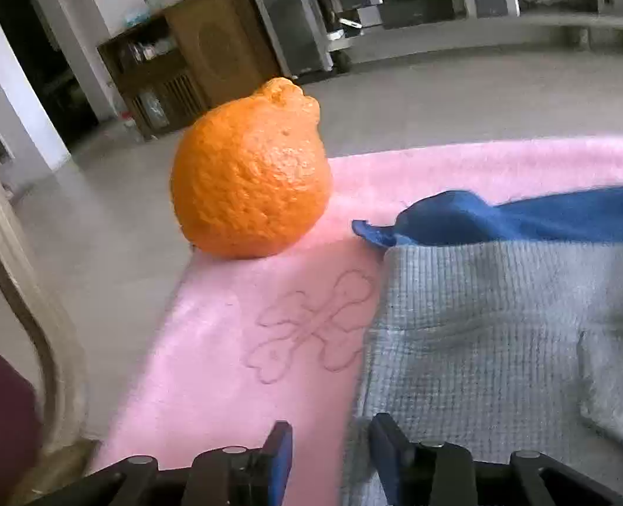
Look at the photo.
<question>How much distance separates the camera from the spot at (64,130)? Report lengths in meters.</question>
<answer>3.103</answer>
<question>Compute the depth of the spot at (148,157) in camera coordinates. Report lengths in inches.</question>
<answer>77.6</answer>
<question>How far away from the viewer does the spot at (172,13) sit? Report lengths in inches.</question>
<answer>66.0</answer>
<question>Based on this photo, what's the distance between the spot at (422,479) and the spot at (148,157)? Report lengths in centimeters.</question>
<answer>211.6</answer>
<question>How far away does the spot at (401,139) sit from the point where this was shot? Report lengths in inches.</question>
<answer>48.5</answer>
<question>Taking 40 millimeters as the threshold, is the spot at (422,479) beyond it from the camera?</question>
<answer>yes</answer>
